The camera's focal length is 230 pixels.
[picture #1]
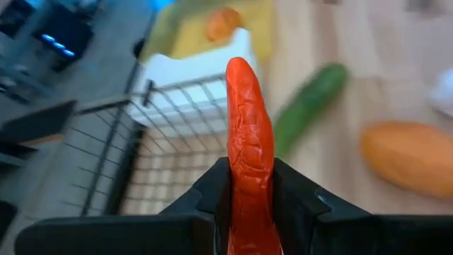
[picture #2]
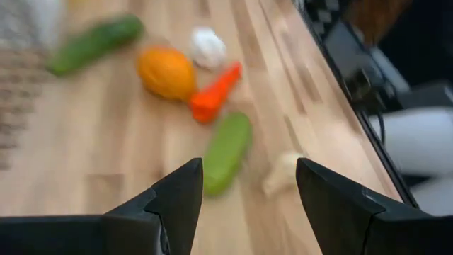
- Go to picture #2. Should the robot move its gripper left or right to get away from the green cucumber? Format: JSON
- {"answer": "right"}
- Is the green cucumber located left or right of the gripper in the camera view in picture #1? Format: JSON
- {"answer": "right"}
